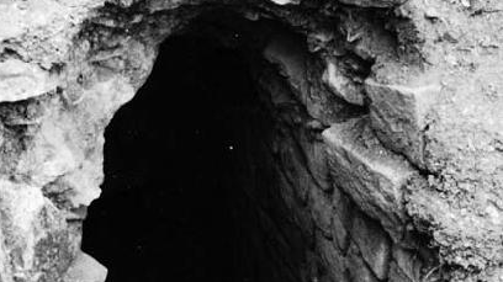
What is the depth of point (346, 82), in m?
2.838
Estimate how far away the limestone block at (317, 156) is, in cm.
313.9
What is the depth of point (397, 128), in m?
2.580
